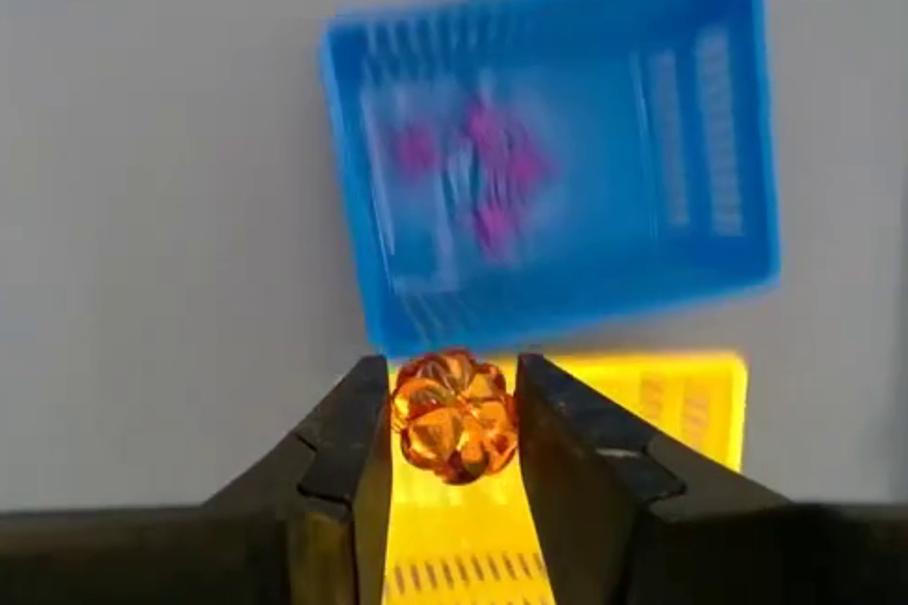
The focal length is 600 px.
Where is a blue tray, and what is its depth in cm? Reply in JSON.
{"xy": [549, 108], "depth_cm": 25.1}
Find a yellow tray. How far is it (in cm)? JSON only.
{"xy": [466, 572], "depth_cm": 26.4}
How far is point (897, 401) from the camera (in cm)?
29.7
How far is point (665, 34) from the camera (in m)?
0.23
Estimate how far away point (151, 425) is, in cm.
24.9
